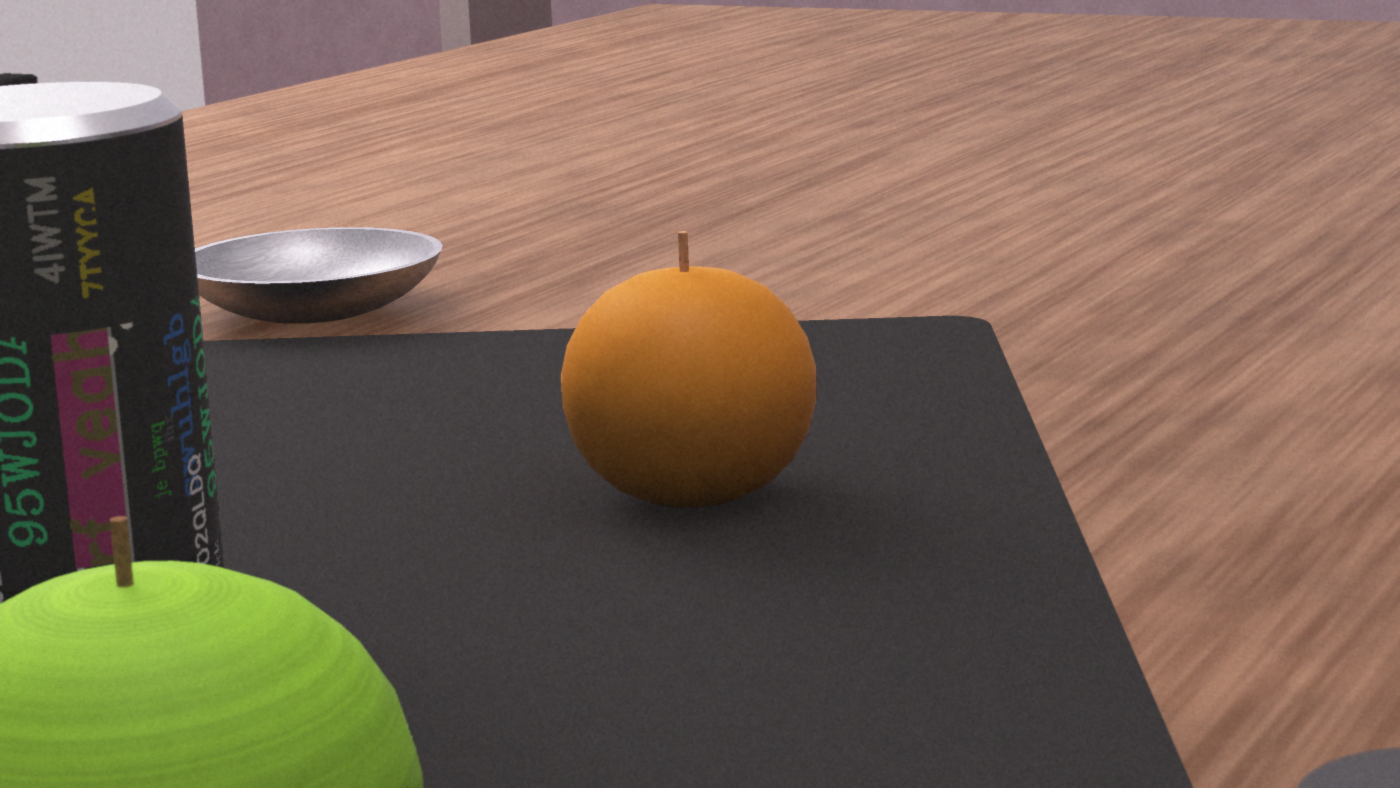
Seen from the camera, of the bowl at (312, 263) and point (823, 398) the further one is the bowl at (312, 263).
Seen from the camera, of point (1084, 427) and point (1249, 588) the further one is point (1084, 427).
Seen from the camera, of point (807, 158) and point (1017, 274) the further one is point (807, 158).
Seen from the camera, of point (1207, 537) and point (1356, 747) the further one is point (1207, 537).
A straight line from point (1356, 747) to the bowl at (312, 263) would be 52 cm long.
